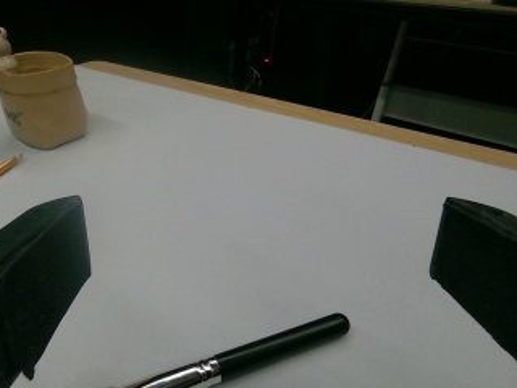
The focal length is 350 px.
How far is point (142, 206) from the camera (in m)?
0.28
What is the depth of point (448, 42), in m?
1.33
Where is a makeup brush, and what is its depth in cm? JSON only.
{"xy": [249, 356], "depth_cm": 16.3}
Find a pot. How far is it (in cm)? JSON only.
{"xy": [41, 99], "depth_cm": 32.0}
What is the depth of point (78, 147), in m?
0.35
